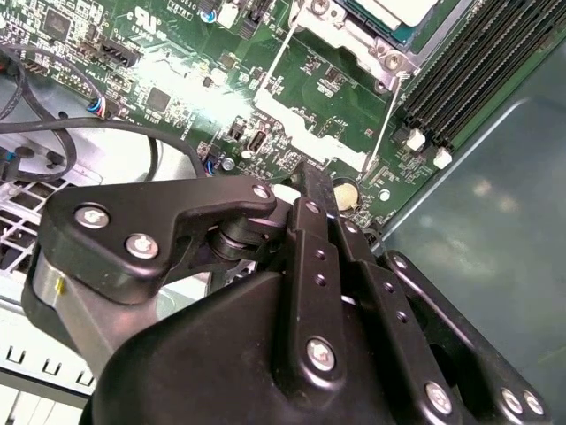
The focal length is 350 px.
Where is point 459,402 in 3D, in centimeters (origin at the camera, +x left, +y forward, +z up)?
(-3.8, 7.3, -4.1)

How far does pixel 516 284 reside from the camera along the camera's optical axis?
14.1 centimetres

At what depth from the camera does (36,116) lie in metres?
0.204

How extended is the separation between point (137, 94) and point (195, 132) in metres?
0.037

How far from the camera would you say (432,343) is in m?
0.107

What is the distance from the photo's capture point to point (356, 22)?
173 millimetres

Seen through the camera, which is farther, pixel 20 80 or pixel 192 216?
pixel 20 80

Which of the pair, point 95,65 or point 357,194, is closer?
point 95,65

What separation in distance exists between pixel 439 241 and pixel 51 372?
22.8 cm

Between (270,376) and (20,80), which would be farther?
(20,80)

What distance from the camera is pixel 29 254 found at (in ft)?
0.586

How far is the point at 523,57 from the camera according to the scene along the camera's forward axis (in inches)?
7.10

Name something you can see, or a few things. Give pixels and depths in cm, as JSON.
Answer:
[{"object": "motherboard", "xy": [190, 101], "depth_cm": 19.7}]

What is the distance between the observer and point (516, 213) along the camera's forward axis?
0.516 ft

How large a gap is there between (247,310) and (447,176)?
0.177 metres

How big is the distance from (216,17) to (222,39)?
12 millimetres

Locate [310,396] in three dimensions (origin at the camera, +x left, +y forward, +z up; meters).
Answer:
(-0.005, 0.060, -0.032)

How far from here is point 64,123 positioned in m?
0.187
